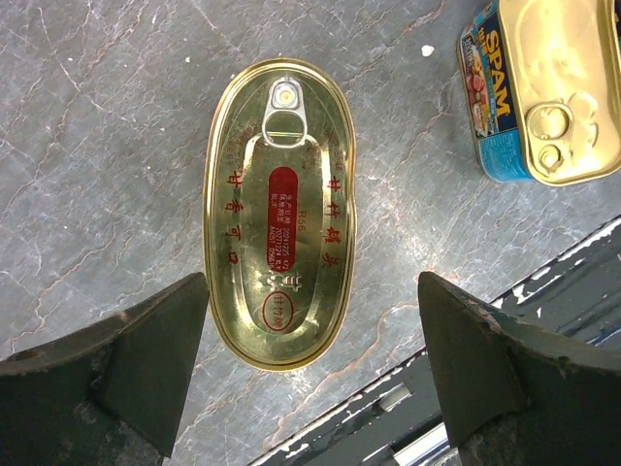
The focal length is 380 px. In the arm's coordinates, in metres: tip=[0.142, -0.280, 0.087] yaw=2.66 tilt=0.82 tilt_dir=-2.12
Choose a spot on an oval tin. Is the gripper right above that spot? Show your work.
Oval tin: pixel (278, 232)
Going straight down, the gripper lands at: (306, 269)
Gap right in the image ≈ -0.012 m
Gap up in the image ≈ 0.017 m
Image right, in the arm's axes = (cos(yaw), sin(yaw)) = (cos(2.66), sin(2.66)) = (-0.886, 0.463)
Image up, in the arm's axes = (-sin(yaw), cos(yaw)) = (-0.463, -0.886)
Move = gap right × image right + gap up × image up = -0.012 × (-0.886, 0.463) + 0.017 × (-0.463, -0.886) = (0.003, -0.021) m
New position = tip + move = (0.142, -0.280) + (0.003, -0.021) = (0.145, -0.301) m
Distance to move = √(0.003² + (-0.021)²) = 0.021 m
Lined up (within 0.02 m)? 0.021 ≥ 0.02, so no
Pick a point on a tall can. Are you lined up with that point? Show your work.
Tall can: pixel (539, 58)
Going straight down, the gripper lands at: (306, 269)
Gap right in the image ≈ 0.110 m
Gap up in the image ≈ 0.097 m
Image right, in the arm's axes = (cos(yaw), sin(yaw)) = (cos(2.66), sin(2.66)) = (-0.886, 0.463)
Image up, in the arm's axes = (-sin(yaw), cos(yaw)) = (-0.463, -0.886)
Move = gap right × image right + gap up × image up = 0.110 × (-0.886, 0.463) + 0.097 × (-0.463, -0.886) = (-0.142, -0.035) m
New position = tip + move = (0.142, -0.280) + (-0.142, -0.035) = (0.000, -0.315) m
Distance to move = √((-0.142)² + (-0.035)²) = 0.146 m
Lined up (within 0.02 m)? 0.146 ≥ 0.02, so no
